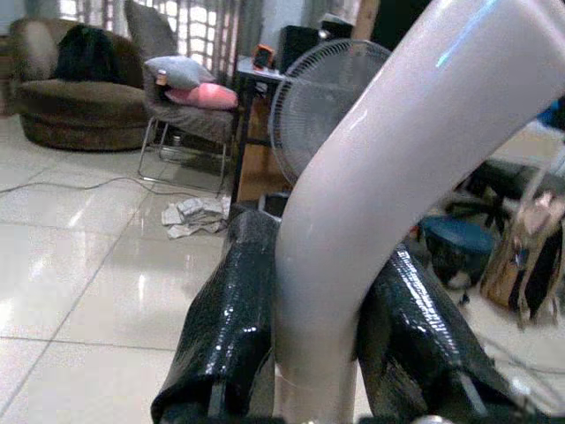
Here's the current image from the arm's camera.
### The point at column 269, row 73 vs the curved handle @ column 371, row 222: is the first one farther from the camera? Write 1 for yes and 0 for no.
1

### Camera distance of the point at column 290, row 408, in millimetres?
I'd estimate 86 mm.

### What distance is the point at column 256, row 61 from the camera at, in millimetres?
Somewhere near 1245 mm.

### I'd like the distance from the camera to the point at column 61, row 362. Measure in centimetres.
83.8 cm or so.

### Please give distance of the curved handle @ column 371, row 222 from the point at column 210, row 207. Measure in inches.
I get 56.0 in.

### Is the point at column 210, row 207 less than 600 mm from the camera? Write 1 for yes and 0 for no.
0

